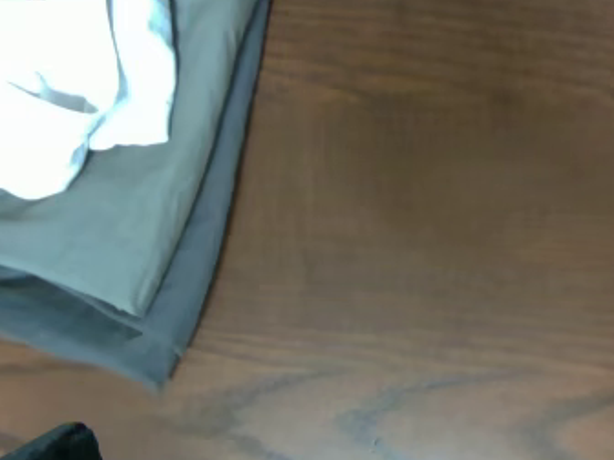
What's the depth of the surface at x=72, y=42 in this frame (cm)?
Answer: Approximately 34.7 cm.
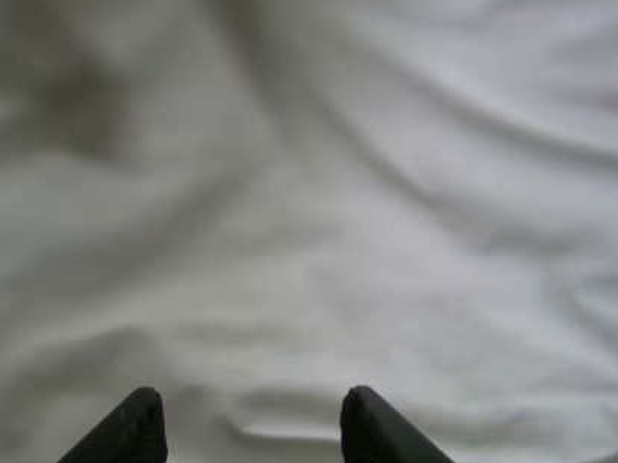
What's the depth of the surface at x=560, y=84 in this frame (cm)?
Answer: Approximately 16.8 cm.
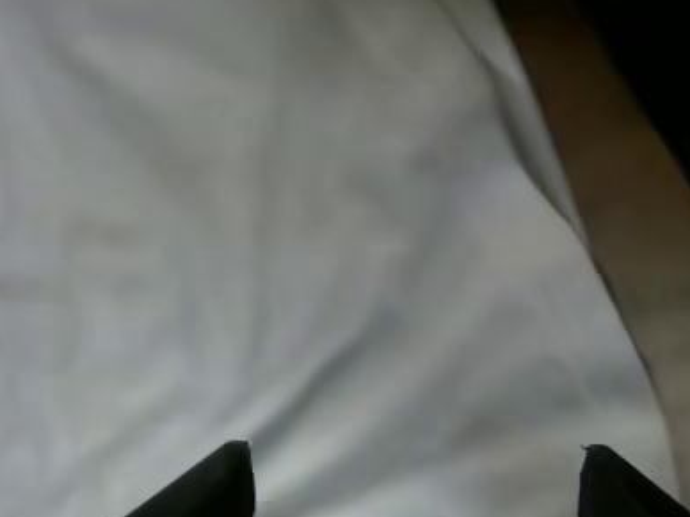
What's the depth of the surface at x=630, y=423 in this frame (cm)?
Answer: Approximately 16.8 cm.
